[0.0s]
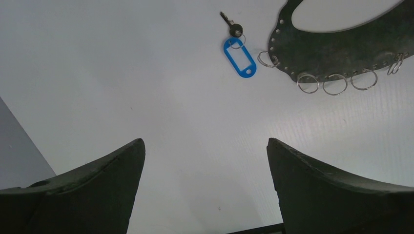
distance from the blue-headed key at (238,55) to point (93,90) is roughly 193 mm
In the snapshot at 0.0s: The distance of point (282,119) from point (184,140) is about 128 mm.
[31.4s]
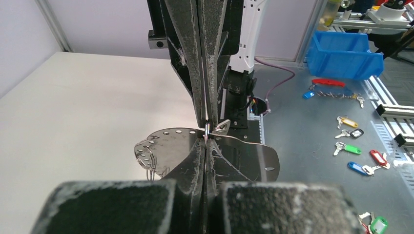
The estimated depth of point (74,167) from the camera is 526 mm.
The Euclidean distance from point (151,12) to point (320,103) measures 674 mm.
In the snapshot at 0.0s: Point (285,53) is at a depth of 229 mm.
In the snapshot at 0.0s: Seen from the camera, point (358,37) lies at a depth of 214 mm.
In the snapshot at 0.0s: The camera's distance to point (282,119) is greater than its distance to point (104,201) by 164 mm.
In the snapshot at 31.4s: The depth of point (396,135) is 607 mm.
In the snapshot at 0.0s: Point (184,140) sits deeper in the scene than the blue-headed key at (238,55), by 48 mm.
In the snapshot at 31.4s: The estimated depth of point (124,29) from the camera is 863 mm.
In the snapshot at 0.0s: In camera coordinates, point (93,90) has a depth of 276 mm.
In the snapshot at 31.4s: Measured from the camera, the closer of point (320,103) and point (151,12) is point (151,12).
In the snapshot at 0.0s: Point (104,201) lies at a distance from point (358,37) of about 264 mm.
